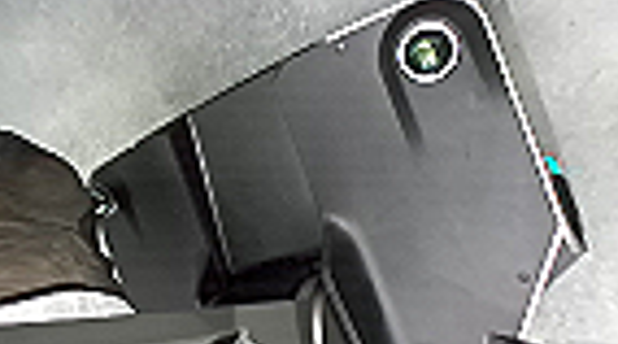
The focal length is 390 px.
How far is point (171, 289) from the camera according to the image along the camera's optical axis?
605 millimetres

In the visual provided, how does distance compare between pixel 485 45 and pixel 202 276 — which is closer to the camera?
pixel 485 45

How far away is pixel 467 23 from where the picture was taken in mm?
339

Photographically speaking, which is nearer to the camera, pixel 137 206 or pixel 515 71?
pixel 515 71

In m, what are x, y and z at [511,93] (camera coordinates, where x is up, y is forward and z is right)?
(0.069, 0.339, 0.177)

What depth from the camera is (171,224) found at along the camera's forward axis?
1.895 ft

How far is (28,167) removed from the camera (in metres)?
0.422

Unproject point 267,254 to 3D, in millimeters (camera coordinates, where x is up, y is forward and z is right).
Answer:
(-113, 538, -56)

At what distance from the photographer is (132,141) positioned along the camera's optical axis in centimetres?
95.5

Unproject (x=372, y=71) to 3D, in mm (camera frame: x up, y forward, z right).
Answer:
(100, 389, 63)

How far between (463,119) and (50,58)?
1.030 meters

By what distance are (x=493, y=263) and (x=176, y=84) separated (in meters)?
0.714

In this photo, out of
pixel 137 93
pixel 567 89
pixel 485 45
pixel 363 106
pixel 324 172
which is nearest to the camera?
pixel 485 45

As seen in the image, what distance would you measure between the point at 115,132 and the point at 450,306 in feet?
2.860

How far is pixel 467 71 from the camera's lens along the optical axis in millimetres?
349

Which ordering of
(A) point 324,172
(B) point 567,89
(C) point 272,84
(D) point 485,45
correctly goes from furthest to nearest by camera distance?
(B) point 567,89, (C) point 272,84, (A) point 324,172, (D) point 485,45

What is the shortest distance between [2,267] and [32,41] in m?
0.859

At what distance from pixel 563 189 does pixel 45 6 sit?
3.642 ft

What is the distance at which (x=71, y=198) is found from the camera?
1.442 feet

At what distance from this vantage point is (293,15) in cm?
69.1

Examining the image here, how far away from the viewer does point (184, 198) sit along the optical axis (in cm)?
55.6

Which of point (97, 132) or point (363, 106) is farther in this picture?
point (97, 132)

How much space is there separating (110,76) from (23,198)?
597 mm
